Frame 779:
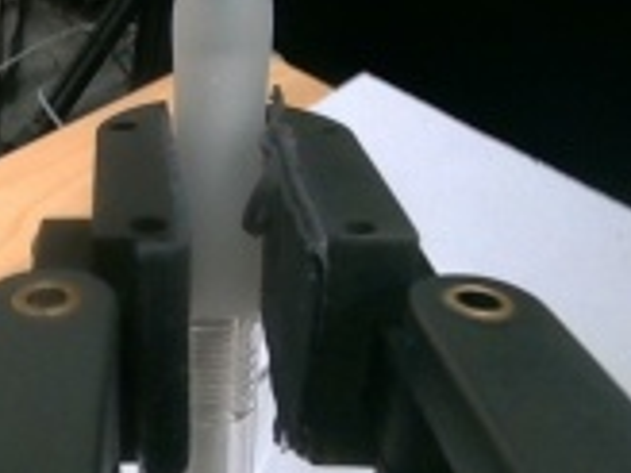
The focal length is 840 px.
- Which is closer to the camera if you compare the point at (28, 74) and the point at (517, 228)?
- the point at (517, 228)
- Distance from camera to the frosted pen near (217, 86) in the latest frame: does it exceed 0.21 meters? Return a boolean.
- false
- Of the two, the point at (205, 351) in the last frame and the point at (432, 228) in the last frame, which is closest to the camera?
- the point at (205, 351) in the last frame
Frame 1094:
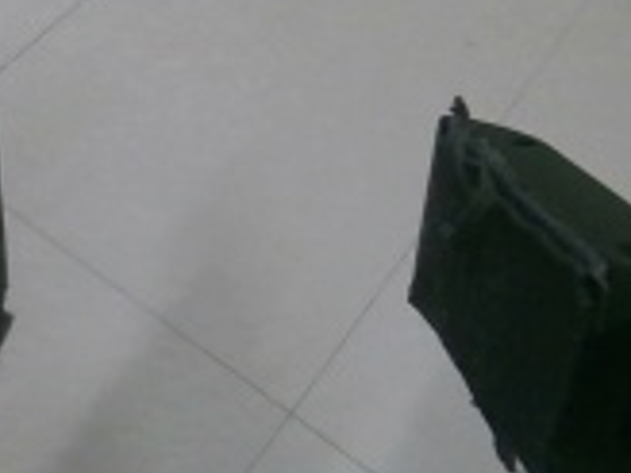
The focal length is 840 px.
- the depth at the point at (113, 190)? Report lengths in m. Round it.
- 0.16 meters
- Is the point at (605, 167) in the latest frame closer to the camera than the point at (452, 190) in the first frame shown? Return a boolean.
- true
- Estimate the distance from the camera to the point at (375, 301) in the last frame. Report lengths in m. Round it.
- 0.16 meters
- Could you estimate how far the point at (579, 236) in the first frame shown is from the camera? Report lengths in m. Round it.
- 0.49 meters
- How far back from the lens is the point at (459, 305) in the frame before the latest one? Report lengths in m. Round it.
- 0.08 meters
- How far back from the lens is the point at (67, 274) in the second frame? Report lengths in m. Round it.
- 0.15 meters
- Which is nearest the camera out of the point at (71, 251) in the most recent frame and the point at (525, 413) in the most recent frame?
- the point at (525, 413) in the most recent frame
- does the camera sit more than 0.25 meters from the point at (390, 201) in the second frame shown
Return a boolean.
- false
